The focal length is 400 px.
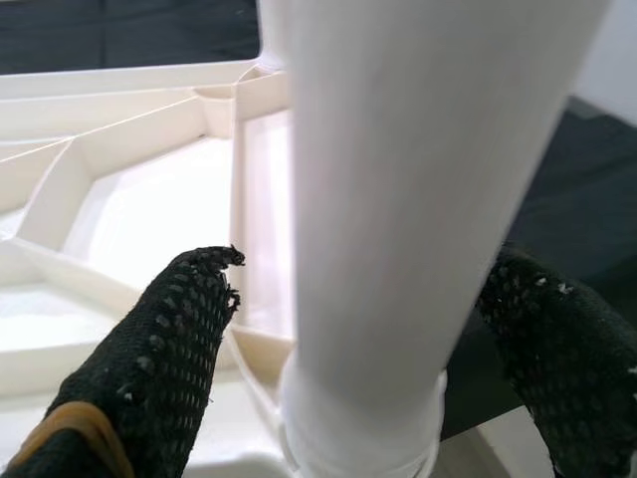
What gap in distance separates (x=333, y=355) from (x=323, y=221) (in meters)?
0.028

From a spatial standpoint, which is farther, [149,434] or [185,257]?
[185,257]

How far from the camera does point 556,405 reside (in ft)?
0.227

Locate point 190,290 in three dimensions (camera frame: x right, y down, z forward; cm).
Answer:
(-2.5, 1.1, 7.7)

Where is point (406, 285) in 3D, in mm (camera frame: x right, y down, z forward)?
(14, 8, 65)

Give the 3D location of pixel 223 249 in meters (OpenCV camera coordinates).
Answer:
(-0.023, 0.004, 0.100)

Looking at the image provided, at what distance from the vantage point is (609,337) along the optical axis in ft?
0.211

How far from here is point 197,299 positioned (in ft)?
0.258

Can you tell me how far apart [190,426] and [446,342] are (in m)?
0.055

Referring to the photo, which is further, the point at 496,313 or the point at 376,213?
the point at 496,313

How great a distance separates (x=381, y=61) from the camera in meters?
0.050

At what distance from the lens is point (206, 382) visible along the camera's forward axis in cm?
7.8

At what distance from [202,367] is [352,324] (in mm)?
31

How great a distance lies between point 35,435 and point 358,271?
48 mm

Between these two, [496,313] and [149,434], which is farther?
[496,313]

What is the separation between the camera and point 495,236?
0.241ft

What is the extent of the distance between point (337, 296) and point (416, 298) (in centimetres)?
1.4

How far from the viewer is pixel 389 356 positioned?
0.079 meters

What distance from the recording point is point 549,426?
70mm

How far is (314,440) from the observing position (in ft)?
0.311
